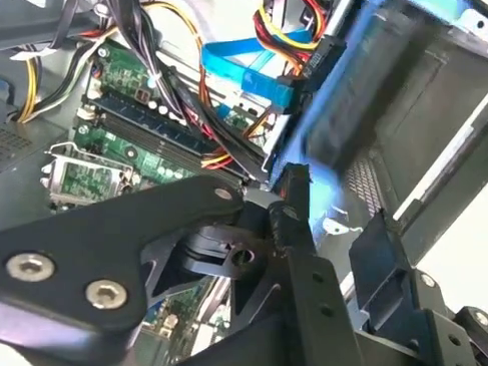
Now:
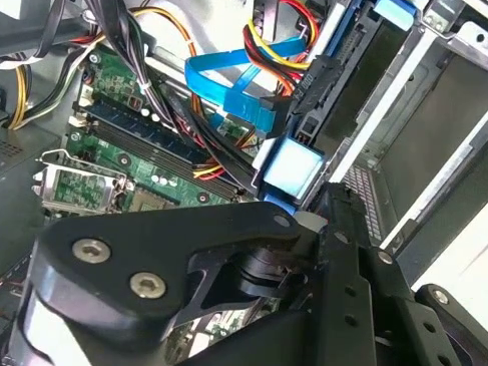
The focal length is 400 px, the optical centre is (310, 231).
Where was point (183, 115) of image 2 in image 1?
[192, 106]
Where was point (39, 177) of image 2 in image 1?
[48, 170]
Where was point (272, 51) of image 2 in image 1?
[281, 34]
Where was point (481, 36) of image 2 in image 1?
[481, 23]
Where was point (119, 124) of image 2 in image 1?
[127, 116]
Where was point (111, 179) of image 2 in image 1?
[118, 172]
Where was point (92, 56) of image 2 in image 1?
[101, 50]
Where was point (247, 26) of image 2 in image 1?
[257, 12]
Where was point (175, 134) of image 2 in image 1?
[183, 126]
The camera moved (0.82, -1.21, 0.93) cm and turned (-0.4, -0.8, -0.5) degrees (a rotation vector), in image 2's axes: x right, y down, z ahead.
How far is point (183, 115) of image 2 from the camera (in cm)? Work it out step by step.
Same point in image 1: (192, 106)
Lens distortion: small
With the camera's turn undone = (192, 106) rotated by (0.4, 0.8, 0.5) degrees = (199, 102)
Parallax in x = 199 − 183 = 16 px
Pixels from centre = 199 − 310 = -111 px
Depth = (focal length × move right − pixels from centre × move ahead) / parallax = (400 × 0.82 − (-111) × 0.93) / 16 = (328 − (-103.23)) / 16 = 431.23 / 16 = 27.0 cm
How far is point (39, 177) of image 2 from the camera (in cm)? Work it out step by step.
Same point in image 1: (48, 170)
Lens distortion: small
With the camera's turn undone = (48, 170) rotated by (0.4, 0.8, 0.5) degrees = (56, 165)
Parallax in x = 56 − 39 = 17 px
Pixels from centre = 56 − 310 = -254 px
Depth = (focal length × move right − pixels from centre × move ahead) / parallax = (400 × 0.82 − (-254) × 0.93) / 17 = (328 − (-236.22)) / 17 = 564.22 / 17 = 33.2 cm
